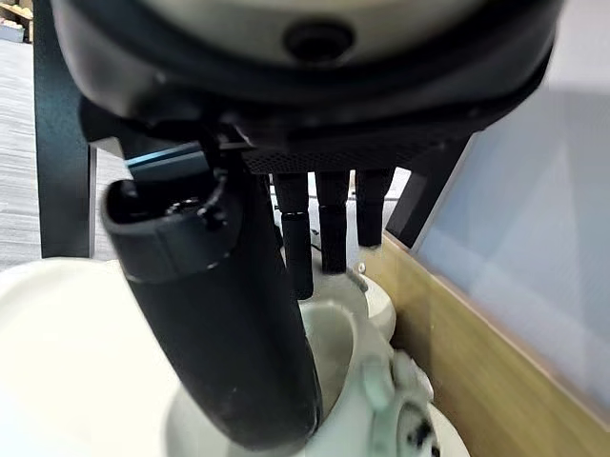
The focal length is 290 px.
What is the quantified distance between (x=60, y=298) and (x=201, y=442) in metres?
0.11

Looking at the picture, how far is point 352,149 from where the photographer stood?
0.230 ft

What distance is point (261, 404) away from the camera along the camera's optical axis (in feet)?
0.25

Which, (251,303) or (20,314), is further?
(20,314)

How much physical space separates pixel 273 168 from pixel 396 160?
0.03 metres

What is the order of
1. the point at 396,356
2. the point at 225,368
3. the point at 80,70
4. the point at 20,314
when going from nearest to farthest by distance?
the point at 80,70, the point at 225,368, the point at 396,356, the point at 20,314

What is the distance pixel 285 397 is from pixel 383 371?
1.35 inches

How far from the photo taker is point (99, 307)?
16.3cm

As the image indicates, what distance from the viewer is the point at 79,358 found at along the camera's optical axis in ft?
0.47

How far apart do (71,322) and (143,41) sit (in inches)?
6.63

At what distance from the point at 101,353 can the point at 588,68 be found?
0.32 m

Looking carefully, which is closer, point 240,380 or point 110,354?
point 240,380

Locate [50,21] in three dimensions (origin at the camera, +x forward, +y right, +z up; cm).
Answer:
(13.4, -12.2, 10.4)

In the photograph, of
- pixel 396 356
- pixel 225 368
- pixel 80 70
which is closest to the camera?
pixel 80 70

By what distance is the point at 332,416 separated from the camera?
91mm

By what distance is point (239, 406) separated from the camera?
0.07m

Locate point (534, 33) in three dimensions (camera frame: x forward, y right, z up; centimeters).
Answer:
(3.8, 3.1, 2.7)

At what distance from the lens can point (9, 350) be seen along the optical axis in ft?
0.43

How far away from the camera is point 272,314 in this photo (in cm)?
6.8

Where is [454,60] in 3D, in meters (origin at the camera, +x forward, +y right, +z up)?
(0.042, 0.022, 0.026)

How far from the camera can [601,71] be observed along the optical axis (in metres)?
0.16

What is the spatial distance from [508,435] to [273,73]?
202 millimetres

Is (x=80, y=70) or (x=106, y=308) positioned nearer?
(x=80, y=70)
